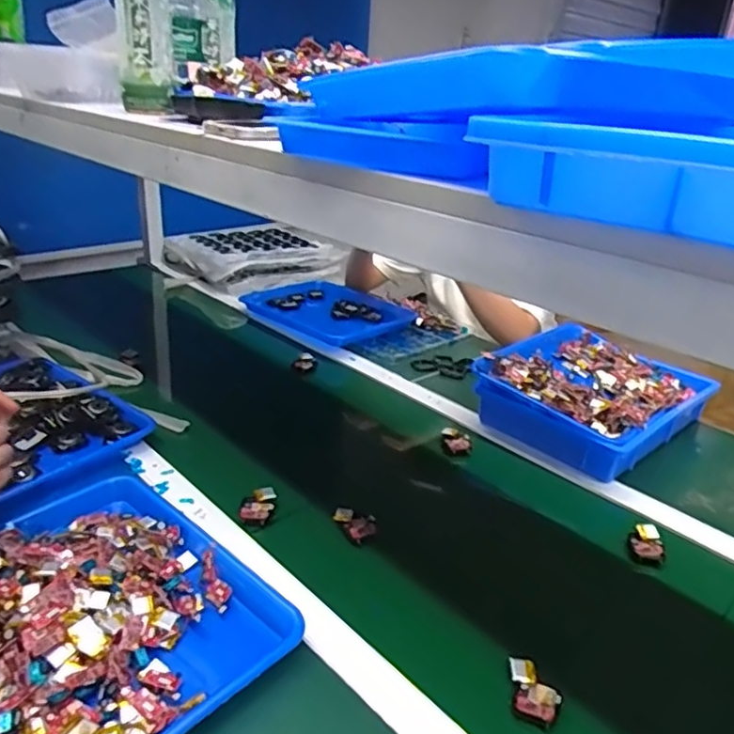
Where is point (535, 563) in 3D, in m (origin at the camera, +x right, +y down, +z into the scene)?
(0.205, 0.239, 0.755)

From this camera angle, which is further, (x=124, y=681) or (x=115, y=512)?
(x=115, y=512)

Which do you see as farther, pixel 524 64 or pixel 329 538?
pixel 329 538

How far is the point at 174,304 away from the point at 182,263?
104 millimetres

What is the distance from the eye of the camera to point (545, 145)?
29.3cm

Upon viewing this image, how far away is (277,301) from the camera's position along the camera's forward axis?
4.316 ft

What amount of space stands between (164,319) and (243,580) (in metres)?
1.069

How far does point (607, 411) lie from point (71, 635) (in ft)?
2.220

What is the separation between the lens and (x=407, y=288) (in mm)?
1576

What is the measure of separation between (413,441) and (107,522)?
73.0 centimetres

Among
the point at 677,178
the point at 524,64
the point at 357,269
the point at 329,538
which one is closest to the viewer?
the point at 677,178

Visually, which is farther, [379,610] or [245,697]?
[379,610]

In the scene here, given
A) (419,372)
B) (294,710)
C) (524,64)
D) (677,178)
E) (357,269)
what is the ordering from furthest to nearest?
(357,269) > (419,372) > (294,710) > (524,64) > (677,178)

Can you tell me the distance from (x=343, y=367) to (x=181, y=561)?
52.1 centimetres

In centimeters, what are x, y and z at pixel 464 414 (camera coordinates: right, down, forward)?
(15.3, 7.5, 96.8)

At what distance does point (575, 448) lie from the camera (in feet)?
2.696

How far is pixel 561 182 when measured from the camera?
301 millimetres

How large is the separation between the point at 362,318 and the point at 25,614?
0.821 metres

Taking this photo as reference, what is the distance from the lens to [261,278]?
4.568 ft

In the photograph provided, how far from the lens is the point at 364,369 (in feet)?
3.648

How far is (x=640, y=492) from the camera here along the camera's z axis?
791 millimetres

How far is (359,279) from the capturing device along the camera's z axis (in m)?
1.324

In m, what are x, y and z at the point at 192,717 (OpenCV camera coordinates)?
(-0.132, 0.265, 0.473)
